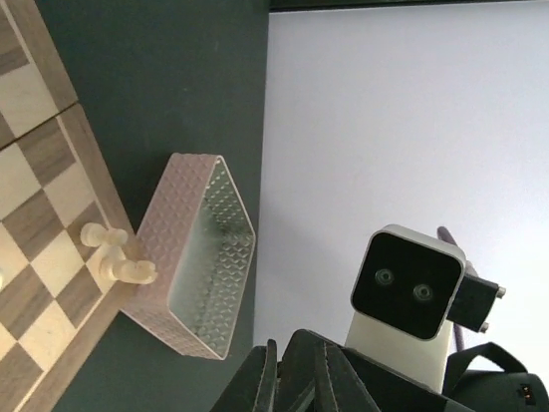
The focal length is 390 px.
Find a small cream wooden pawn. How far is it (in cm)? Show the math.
Position in the image: (95, 233)
Endpoints: (81, 234), (128, 234)
Span in pixels = 128 − 81 = 47 px
Physical span ≈ 3.0 cm
Depth = focal length × physical span ÷ span in pixels = 390 × 3.0 ÷ 47 = 24.9 cm
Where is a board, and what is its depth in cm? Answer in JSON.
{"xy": [35, 196], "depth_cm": 21.5}
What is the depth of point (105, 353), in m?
0.32
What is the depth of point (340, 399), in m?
0.06
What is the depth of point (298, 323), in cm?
75.5
